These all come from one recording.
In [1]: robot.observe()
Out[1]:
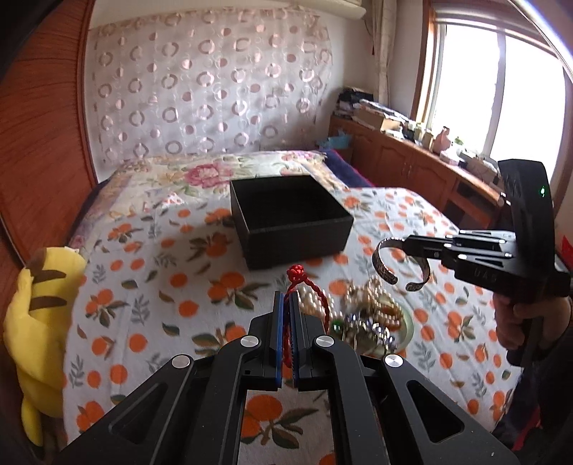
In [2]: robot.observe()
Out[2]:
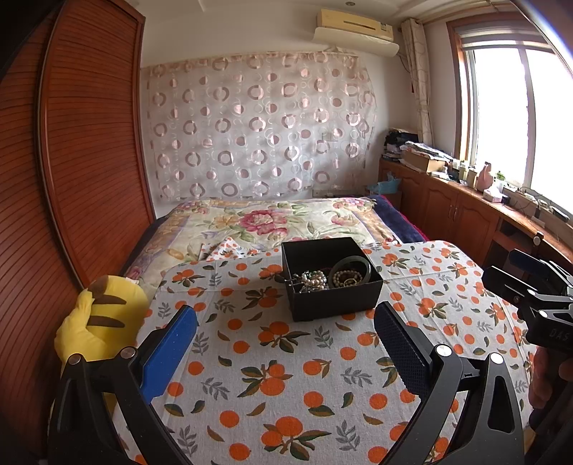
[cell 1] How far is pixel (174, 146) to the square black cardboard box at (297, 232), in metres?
2.03 m
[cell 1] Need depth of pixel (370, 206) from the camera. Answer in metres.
The camera is 0.40 m from pixel (370, 206).
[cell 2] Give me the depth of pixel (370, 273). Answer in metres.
I'd say 0.31 m.
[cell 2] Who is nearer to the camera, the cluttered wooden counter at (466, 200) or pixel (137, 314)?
Pixel (137, 314) is the nearer one.
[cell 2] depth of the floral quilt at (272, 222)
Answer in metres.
Approximately 1.21 m.
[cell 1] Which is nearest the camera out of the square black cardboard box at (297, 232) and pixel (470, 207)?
The square black cardboard box at (297, 232) is closer.
